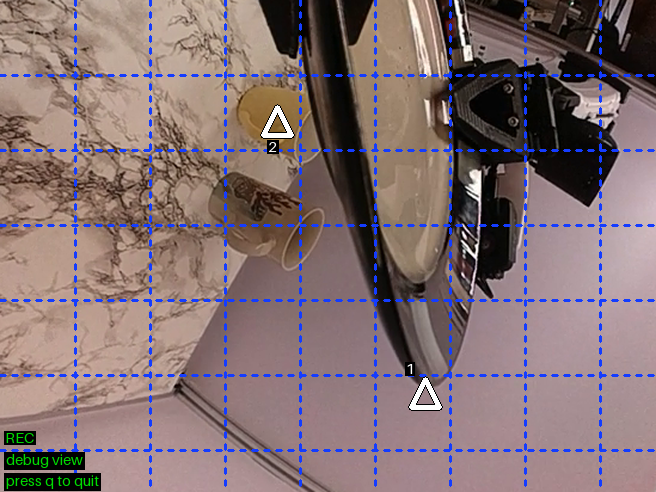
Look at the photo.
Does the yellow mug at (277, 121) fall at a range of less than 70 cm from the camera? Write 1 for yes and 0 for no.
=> 1
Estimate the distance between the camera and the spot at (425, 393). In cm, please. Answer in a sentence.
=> The spot at (425, 393) lies at roughly 69.3 cm from the camera.
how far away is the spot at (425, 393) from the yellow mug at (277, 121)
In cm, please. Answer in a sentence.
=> The straight-line distance between the yellow mug at (277, 121) and the spot at (425, 393) is 52.6 cm.
